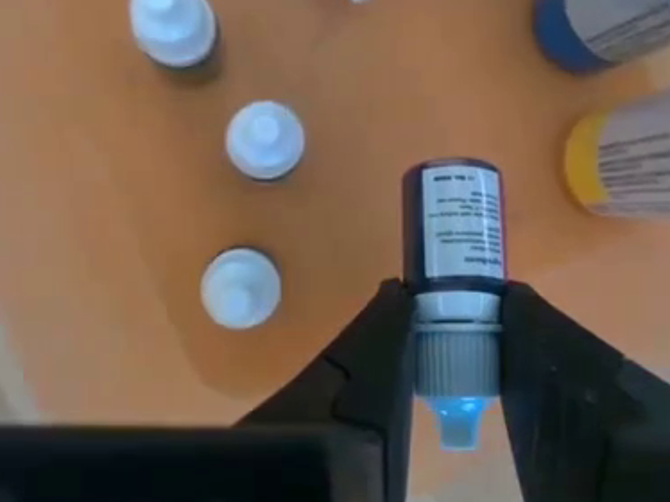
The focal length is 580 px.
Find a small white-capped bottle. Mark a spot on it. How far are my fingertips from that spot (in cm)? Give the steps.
Where the fingertips would meet: pixel (452, 316), depth ≈ 10.9 cm
Small white-capped bottle: pixel (266, 129), depth ≈ 12.8 cm
Forward = object depth − fingertip depth = 12.8 − 10.9 = 1.9 cm
Right of the fingertips ≈ -3.9 cm
Down from the fingertips ≈ -3.8 cm
Total distance = √(forward² + right² + down²) = √(1.9² + (-3.9)² + (-3.8)²) = 5.8 cm
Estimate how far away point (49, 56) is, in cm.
15.5
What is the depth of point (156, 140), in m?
0.16
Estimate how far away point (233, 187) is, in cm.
16.5
